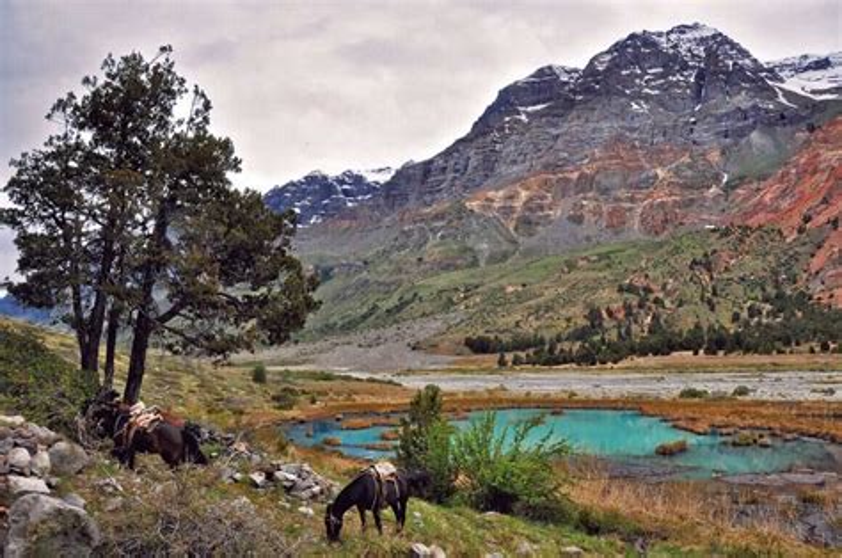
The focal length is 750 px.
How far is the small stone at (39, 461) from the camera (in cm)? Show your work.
Opposite edges: (40, 450), (40, 476)
Physical span ≈ 38.3 cm
Span in the image = 476 - 450 = 26 px
Distance = focal length * physical span / span in the image = 750 * 38.3 / 26 = 1104.8 cm
